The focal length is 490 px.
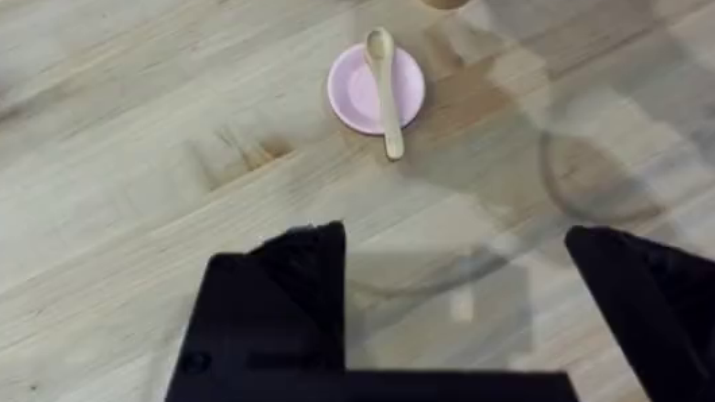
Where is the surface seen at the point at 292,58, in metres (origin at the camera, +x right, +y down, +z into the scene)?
(-0.055, -0.120, 0.414)

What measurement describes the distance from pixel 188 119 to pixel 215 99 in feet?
0.091

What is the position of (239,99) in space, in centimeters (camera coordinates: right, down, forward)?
(-9.8, -8.4, 40.6)

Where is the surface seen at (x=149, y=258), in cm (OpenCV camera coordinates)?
(-16.2, 4.5, 37.9)

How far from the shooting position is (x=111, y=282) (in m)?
0.374

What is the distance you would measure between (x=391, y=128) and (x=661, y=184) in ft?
0.754

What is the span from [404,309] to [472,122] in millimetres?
165

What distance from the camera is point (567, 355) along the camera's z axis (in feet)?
1.258

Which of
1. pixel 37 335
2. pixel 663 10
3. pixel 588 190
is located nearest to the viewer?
pixel 37 335

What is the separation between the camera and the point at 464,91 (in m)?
0.418

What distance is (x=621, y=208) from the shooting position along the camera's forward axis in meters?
0.406

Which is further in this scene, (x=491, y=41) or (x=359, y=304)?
(x=491, y=41)

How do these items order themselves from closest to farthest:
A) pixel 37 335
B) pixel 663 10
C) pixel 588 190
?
pixel 37 335, pixel 588 190, pixel 663 10

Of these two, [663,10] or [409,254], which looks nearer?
[409,254]

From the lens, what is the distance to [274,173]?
396 mm

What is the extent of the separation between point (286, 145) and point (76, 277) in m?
0.192

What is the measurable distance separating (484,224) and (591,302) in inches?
4.04

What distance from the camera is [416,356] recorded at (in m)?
0.377

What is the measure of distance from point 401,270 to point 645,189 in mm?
214

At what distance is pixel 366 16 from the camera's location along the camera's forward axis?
1.393ft

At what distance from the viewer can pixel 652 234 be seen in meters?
0.404

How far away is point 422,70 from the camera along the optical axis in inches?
16.49

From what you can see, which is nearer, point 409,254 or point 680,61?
point 409,254
